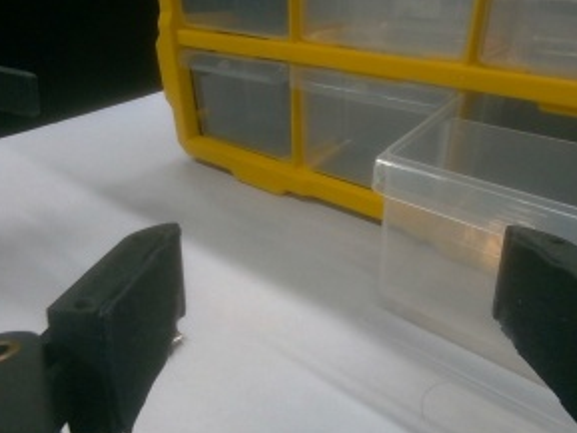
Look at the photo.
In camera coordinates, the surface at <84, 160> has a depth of 42.8 cm.
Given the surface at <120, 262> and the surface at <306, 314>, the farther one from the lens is the surface at <306, 314>.
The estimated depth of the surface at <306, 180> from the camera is 33.7 cm.
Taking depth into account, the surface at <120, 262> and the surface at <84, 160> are 40.4 cm apart.
